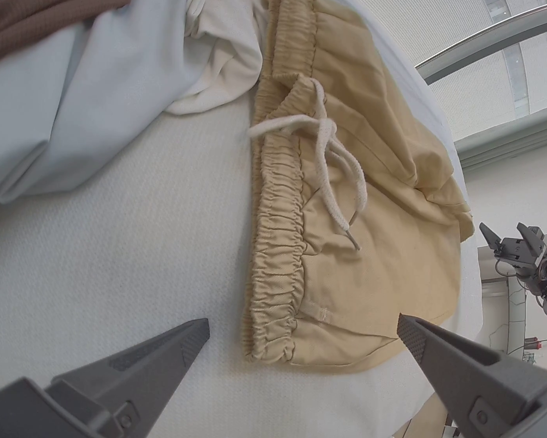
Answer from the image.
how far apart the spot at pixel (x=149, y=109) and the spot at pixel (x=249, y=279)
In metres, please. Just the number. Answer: 0.105
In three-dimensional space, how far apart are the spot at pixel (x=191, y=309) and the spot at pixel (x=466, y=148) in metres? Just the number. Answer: 2.047
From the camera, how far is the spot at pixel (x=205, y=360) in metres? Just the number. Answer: 0.088
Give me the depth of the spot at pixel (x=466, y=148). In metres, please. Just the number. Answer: 1.170
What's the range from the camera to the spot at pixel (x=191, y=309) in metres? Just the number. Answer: 0.092
